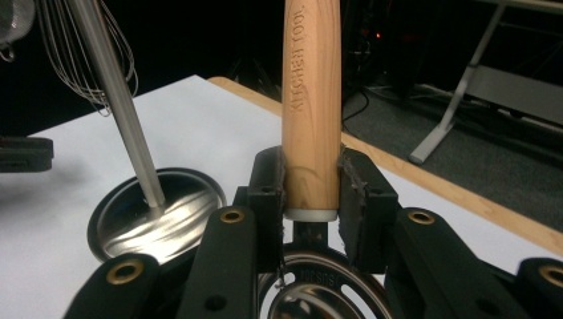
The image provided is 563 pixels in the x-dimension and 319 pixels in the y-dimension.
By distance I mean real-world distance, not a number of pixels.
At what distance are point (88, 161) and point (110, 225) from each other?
0.135m

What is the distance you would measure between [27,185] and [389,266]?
1.450 feet

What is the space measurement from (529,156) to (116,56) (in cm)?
190.0

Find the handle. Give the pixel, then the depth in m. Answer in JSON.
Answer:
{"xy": [310, 105], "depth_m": 0.102}

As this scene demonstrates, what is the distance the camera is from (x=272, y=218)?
7.7 centimetres

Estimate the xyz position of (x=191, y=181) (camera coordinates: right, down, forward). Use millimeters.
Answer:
(-111, 28, 361)

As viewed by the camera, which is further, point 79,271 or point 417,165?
point 417,165

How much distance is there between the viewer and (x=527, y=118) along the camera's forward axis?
1720 millimetres

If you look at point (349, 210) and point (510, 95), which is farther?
point (510, 95)

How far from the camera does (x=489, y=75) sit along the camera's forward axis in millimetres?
1320

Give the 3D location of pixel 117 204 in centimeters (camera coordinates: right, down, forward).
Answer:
(-18.7, 5.1, 32.8)

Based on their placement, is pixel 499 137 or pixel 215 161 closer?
pixel 215 161

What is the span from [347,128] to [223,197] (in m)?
1.342

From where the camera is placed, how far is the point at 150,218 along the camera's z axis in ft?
1.030

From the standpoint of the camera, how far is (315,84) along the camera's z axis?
102mm

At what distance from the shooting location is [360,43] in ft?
5.681

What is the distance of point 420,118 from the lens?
1700mm

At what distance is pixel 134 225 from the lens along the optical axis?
308 millimetres
